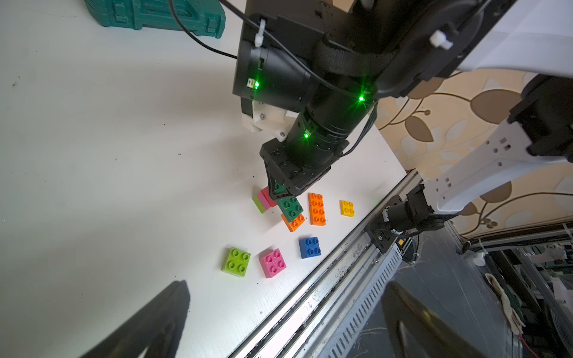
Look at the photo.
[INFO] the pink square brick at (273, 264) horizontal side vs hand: left
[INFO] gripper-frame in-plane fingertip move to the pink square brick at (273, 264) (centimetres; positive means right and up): (-1.7, -17.0)
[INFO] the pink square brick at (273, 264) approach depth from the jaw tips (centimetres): 16.4
